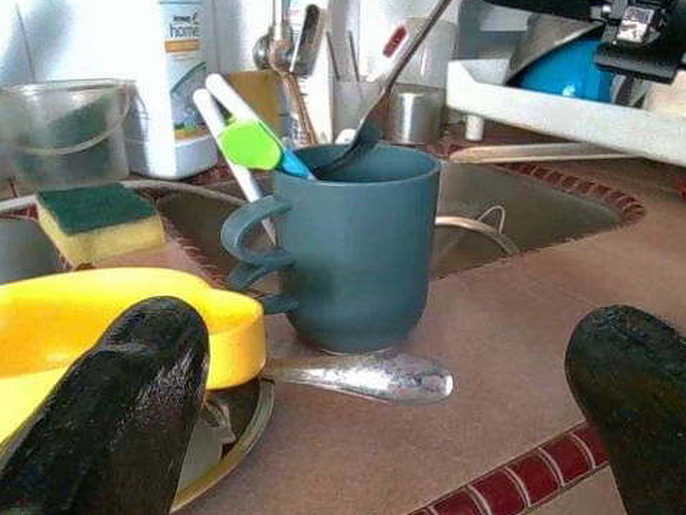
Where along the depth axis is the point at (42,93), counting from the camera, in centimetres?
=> 49.0 cm.
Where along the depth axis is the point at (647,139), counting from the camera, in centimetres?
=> 53.8 cm.
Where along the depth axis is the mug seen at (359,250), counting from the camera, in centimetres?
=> 26.3 cm.
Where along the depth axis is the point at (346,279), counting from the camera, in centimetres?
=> 26.9 cm.
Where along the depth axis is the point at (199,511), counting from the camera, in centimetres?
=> 20.3 cm.
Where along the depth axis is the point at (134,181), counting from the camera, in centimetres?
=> 54.3 cm.
